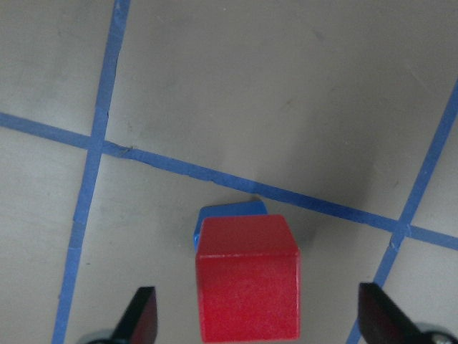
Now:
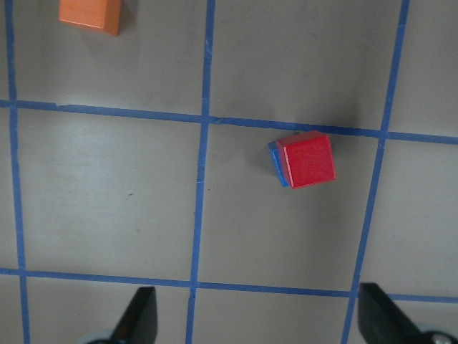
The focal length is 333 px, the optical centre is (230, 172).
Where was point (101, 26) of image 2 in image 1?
out of view
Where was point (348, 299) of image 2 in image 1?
out of view
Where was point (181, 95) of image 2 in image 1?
[57, 94]
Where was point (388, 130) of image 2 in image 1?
[412, 223]
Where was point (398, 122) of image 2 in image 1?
[431, 214]
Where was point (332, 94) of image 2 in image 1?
[329, 145]
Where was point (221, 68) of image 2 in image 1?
[137, 59]
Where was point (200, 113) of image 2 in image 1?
[88, 132]
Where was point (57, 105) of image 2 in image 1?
out of view
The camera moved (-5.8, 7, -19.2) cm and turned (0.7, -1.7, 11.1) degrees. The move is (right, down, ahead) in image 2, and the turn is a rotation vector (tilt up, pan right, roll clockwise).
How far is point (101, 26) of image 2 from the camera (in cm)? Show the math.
In image 1: out of view, so can't triangulate
Depth by eye ≈ 36.1 cm
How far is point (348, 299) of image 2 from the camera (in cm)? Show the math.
In image 1: out of view, so can't triangulate
Depth by eye ≈ 49.7 cm
